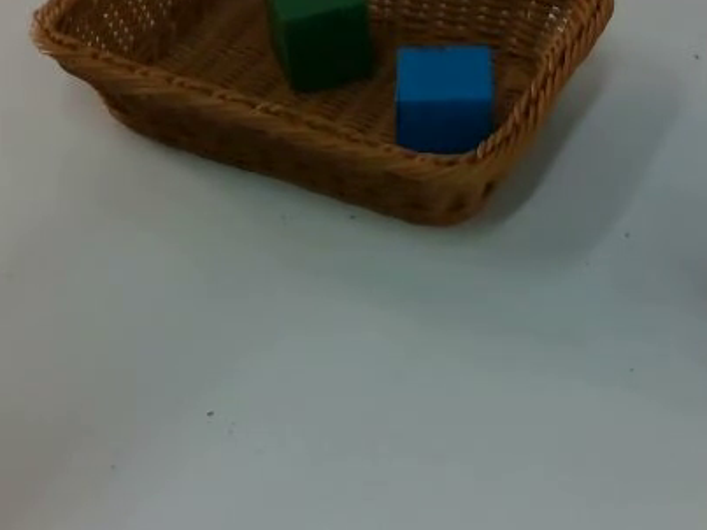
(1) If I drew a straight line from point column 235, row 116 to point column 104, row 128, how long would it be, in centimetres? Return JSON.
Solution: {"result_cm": 13.6}
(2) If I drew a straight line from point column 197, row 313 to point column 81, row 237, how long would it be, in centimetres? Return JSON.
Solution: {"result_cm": 9.1}
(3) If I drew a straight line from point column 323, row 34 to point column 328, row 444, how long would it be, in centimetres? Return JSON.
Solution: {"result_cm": 25.9}
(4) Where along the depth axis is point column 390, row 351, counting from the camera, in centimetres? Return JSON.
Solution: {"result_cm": 51.3}
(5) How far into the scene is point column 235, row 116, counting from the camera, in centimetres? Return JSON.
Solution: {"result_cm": 55.2}
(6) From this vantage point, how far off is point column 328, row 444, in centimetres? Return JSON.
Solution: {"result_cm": 47.7}
